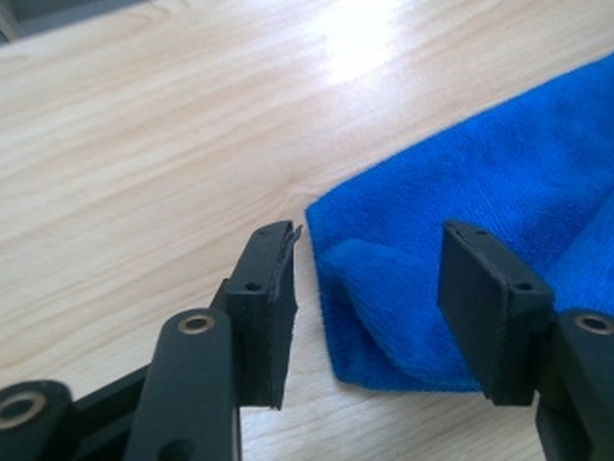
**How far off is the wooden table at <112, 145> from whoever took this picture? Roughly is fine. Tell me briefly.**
The depth of the wooden table at <112, 145> is 20cm.

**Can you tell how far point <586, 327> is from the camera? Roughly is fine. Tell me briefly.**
The distance between the lens and point <586, 327> is 6cm.

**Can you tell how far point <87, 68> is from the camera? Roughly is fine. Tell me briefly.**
The distance between the lens and point <87, 68> is 23cm.

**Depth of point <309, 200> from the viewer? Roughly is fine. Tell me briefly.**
Judging by eye, point <309, 200> is 18cm from the camera.

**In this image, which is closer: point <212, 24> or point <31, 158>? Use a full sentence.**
Of point <212, 24> and point <31, 158>, the shallower in depth is point <31, 158>.

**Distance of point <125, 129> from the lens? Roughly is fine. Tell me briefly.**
The depth at point <125, 129> is 21cm.

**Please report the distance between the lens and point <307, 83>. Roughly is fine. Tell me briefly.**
The distance between the lens and point <307, 83> is 22cm.

